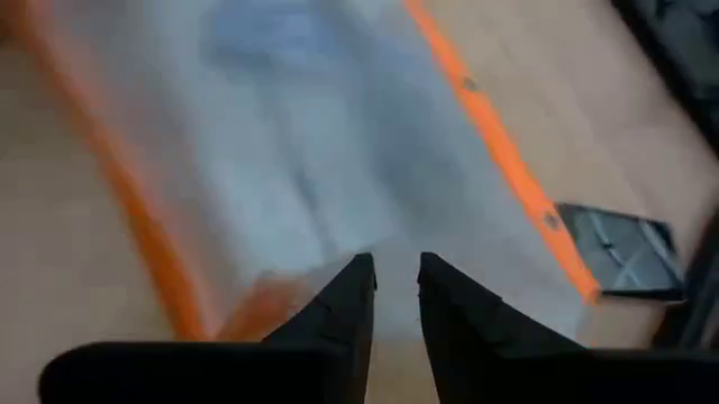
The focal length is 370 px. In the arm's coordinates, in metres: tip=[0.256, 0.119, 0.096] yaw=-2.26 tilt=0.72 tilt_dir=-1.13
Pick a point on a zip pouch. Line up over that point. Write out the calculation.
Zip pouch: pixel (336, 168)
Spot straight below the gripper: (315, 284)
Offset right in the picture ≈ 0.010 m
Offset up in the picture ≈ 0.069 m
Picture right, in the arm's axes = (cos(yaw), sin(yaw)) = (cos(-2.26), sin(-2.26)) = (-0.636, -0.772)
Picture up, in the arm's axes = (-sin(yaw), cos(yaw)) = (0.772, -0.636)
Move = offset right · picture right + offset up · picture up = 0.010 · (-0.636, -0.772) + 0.069 · (0.772, -0.636) = (0.047, -0.052) m
New position = tip + move = (0.256, 0.119) + (0.047, -0.052) = (0.303, 0.067) m
Distance to move = √(0.047² + (-0.052)²) = 0.070 m
Lined up before moving (within 0.02 m)? 0.070 ≥ 0.02, so no
